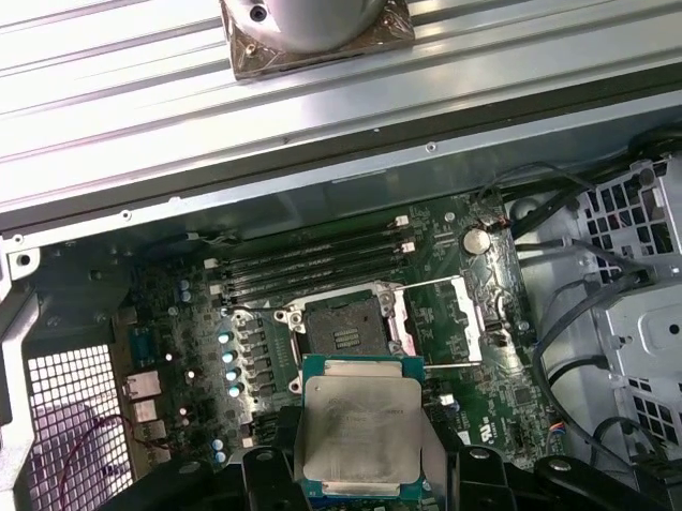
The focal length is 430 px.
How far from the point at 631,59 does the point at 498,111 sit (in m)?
0.25

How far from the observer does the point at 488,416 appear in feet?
1.05

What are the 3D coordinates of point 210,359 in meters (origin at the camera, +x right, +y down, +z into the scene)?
(-0.101, 0.080, 0.326)

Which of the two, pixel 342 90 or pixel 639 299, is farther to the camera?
pixel 342 90

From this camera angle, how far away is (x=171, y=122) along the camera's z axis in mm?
360

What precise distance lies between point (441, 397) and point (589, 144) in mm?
197

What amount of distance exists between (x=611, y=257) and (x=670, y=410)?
11.0 centimetres

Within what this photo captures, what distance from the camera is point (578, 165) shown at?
12.88 inches

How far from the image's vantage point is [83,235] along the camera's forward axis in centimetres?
18.7

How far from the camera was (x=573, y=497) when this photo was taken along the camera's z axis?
9.7cm

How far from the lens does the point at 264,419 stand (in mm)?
317

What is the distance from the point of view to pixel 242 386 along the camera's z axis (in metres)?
0.32

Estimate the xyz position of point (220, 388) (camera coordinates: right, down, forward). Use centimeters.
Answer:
(-9.3, 10.2, 32.4)

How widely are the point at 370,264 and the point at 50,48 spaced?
0.33 meters

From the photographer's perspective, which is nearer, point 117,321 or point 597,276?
point 117,321

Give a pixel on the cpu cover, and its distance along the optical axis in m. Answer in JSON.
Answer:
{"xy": [465, 307], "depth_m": 0.319}

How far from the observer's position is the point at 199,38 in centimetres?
36.9
